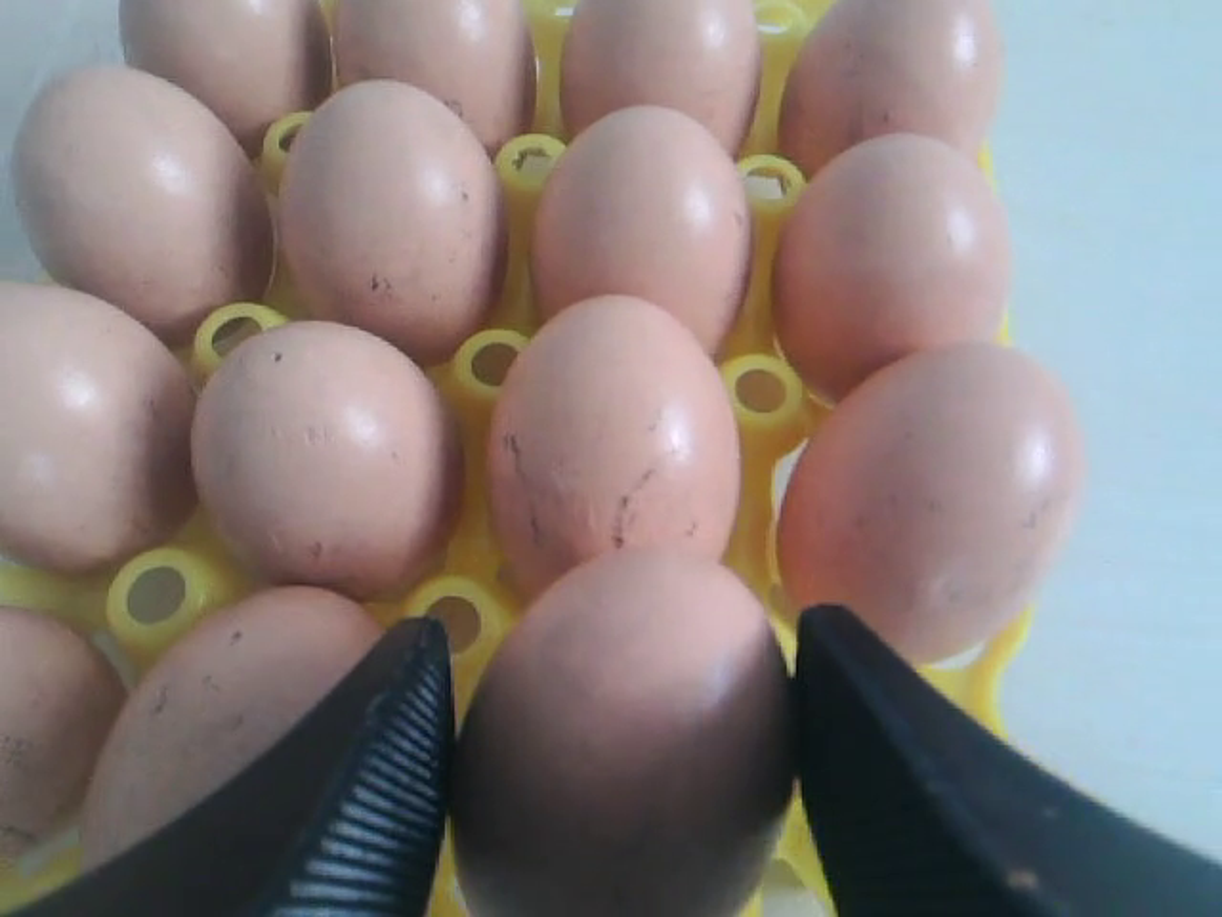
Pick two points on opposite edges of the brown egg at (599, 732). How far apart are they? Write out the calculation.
Physical size: about 3.7 cm
Endpoints: (463, 732), (791, 732)
Apparent size = 791 - 463 = 328 px
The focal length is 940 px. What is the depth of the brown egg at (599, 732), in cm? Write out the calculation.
Depth = focal length * physical size / apparent size = 940 * 3.7 / 328 = 10.6 cm
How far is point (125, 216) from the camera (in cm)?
16.2
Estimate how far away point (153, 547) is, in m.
0.161
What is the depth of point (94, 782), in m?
0.130
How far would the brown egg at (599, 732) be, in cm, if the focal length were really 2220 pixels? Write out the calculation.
Depth = focal length * physical size / apparent size = 2220 * 3.7 / 328 = 25.0 cm
